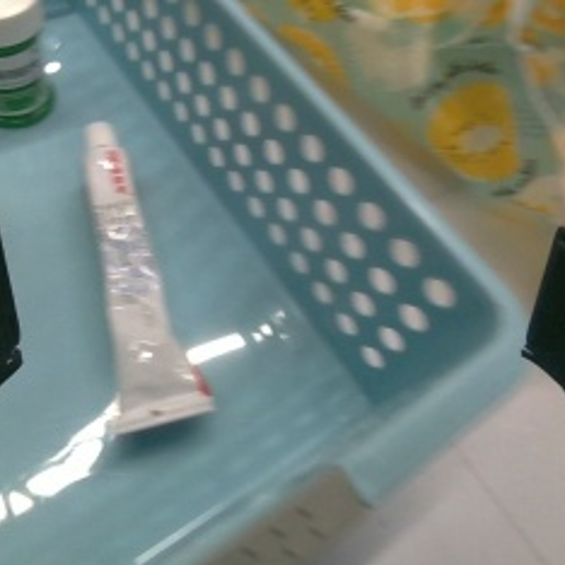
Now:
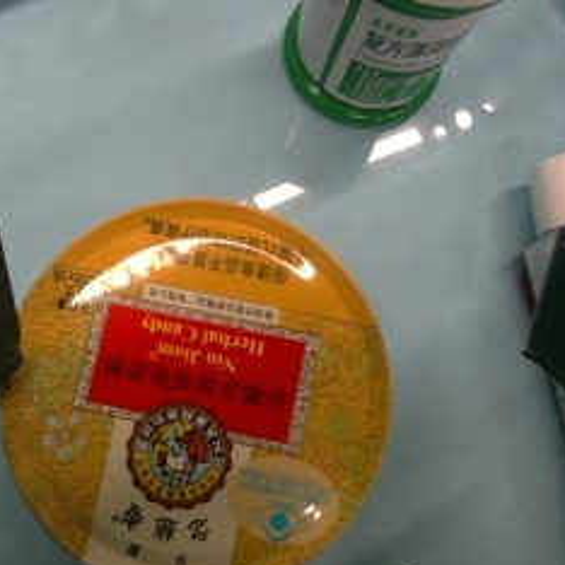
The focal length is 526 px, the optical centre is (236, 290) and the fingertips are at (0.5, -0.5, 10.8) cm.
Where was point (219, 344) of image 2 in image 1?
out of view
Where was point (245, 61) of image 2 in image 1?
out of view
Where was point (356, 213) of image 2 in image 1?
[2, 165]
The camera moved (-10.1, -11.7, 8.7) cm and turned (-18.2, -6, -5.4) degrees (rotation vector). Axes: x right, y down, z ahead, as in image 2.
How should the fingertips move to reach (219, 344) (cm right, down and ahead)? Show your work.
Same point in image 1: out of view, so can't triangulate
Depth by eye ≈ 9.5 cm
Right of the camera = (x − centre x) × depth / focal length = (219 − 236) × 9.5 / 526 = -0.3 cm
Down from the camera = (y − centre y) × depth / focal length = (344 − 290) × 9.5 / 526 = 1.0 cm
Offset = (right, down, depth) − fingertips = (-0.3, 1.0, 9.5) − (0.5, -0.5, 10.8) = (-0.8, 1.5, -1.3) cm
Between the fingers? yes
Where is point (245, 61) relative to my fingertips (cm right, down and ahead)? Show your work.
Same point in image 1: out of view, so can't triangulate
Depth by eye ≈ 12.9 cm
Right of the camera = (x − centre x) × depth / focal length = (245 − 236) × 12.9 / 526 = 0.2 cm
Down from the camera = (y − centre y) × depth / focal length = (61 − 290) × 12.9 / 526 = -5.6 cm
Offset = (right, down, depth) − fingertips = (0.2, -5.6, 12.9) − (0.5, -0.5, 10.8) = (-0.3, -5.1, 2.1) cm
Between the fingers? no
